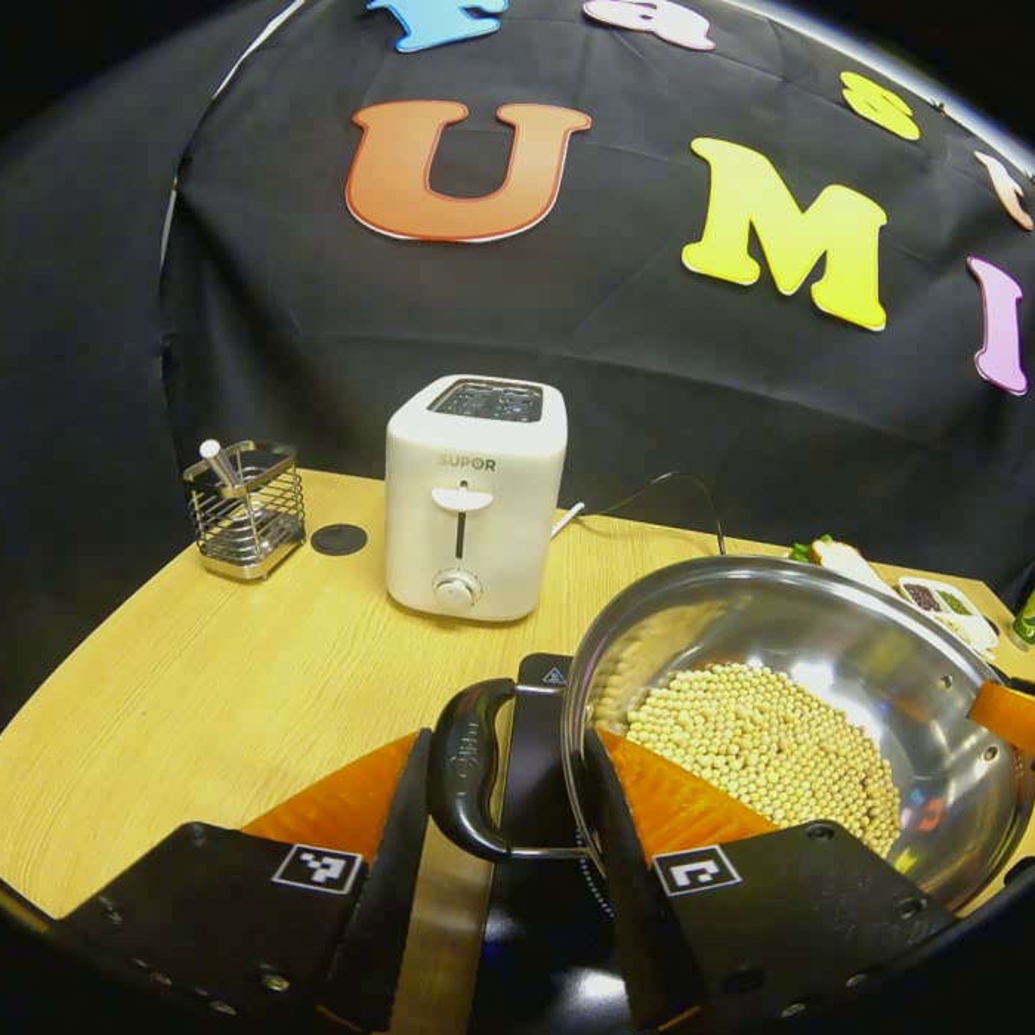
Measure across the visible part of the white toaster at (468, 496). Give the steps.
True span ≈ 11.2 cm
Opposite edges: (386, 487), (555, 506)
Span in the image = √((555 - 386)² + (506 - 487)²) = 170 px
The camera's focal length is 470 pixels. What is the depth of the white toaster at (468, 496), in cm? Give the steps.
Depth = focal length × true span / span in the image = 470 × 11.2 / 170 = 31.0 cm
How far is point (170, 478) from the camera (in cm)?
54.7
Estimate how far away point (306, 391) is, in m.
0.55
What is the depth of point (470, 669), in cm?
31.0
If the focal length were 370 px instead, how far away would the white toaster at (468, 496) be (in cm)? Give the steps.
Depth = focal length × true span / span in the image = 370 × 11.2 / 170 = 24.4 cm
